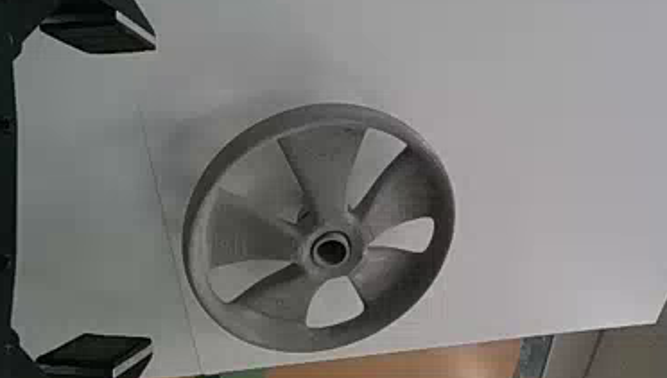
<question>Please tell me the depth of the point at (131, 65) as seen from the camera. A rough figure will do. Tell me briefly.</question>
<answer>About 40 centimetres from the camera.</answer>
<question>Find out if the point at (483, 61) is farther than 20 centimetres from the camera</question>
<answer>Yes.</answer>
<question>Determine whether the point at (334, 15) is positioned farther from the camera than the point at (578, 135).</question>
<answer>No.</answer>
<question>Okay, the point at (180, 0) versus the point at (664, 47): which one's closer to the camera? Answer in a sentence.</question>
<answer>The point at (180, 0) is nearer the lens.</answer>
